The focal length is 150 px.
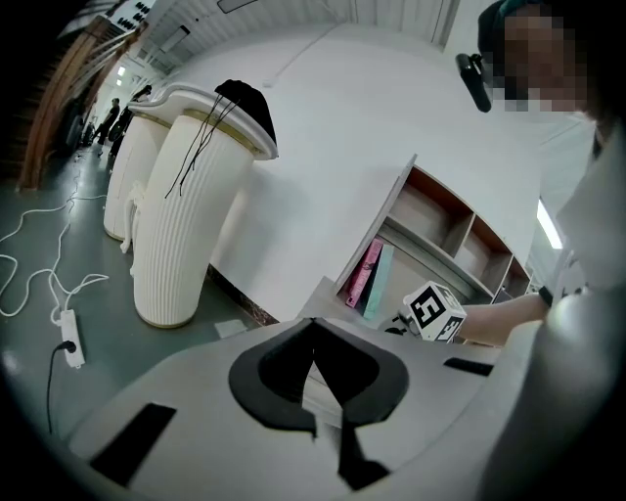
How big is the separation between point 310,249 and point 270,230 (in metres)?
0.222

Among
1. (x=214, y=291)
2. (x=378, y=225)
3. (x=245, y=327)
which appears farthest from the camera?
(x=214, y=291)

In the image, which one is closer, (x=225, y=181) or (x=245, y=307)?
(x=225, y=181)

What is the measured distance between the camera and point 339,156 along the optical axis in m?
0.613

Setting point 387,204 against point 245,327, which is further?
point 245,327

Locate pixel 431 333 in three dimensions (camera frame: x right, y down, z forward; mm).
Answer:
(181, 130, 168)

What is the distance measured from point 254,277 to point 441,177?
3.409 feet

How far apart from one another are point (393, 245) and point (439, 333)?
0.466 metres

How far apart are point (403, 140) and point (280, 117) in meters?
0.665

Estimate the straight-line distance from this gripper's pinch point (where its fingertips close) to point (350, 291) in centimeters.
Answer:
40.6

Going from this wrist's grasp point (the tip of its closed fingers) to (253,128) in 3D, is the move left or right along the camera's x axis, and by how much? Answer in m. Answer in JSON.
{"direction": "left", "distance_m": 0.142}

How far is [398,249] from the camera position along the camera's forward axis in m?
0.573

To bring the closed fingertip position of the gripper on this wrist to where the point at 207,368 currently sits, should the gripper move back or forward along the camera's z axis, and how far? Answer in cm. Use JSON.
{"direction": "back", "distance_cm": 6.8}

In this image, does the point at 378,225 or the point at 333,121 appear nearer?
the point at 378,225

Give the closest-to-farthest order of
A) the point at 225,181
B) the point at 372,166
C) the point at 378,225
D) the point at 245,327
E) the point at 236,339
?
the point at 236,339
the point at 225,181
the point at 378,225
the point at 372,166
the point at 245,327

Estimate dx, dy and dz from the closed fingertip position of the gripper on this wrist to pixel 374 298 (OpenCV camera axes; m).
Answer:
(0.195, 0.116, 0.337)

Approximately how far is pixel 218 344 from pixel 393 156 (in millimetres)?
796

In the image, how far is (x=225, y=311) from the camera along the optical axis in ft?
2.201

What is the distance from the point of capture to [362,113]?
0.570 m

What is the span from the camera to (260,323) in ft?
2.436

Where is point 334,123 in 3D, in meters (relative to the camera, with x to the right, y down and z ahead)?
(0.111, -0.617, 0.607)

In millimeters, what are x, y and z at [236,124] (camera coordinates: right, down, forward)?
(-169, -274, 252)

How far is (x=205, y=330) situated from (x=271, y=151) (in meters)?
0.740

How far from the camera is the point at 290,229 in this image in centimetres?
68.5

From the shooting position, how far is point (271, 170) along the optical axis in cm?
69.5

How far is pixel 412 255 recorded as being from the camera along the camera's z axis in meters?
0.556

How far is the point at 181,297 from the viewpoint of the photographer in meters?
0.414
